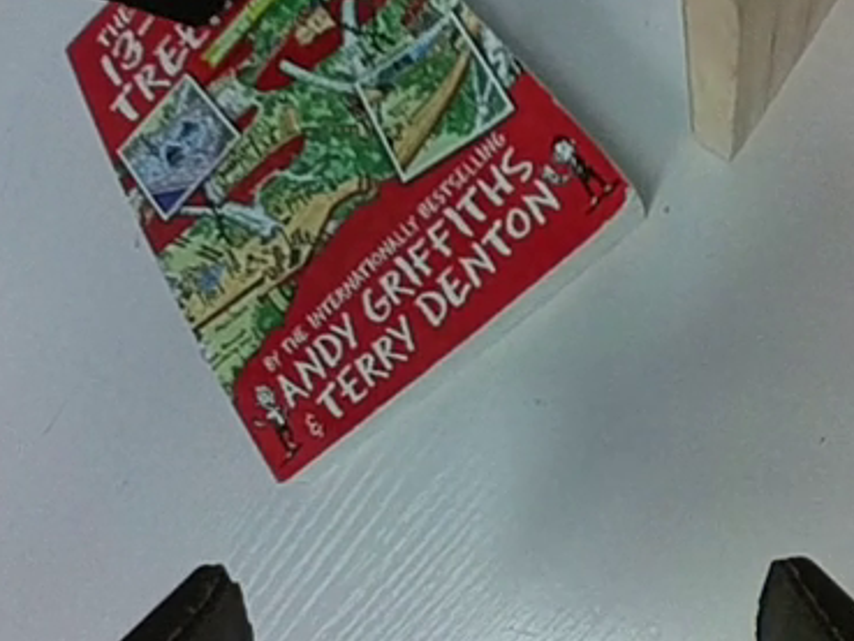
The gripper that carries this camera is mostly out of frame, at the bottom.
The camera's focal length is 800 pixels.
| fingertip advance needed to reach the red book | 0.15 m. |
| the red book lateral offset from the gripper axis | Left: 0.04 m. |
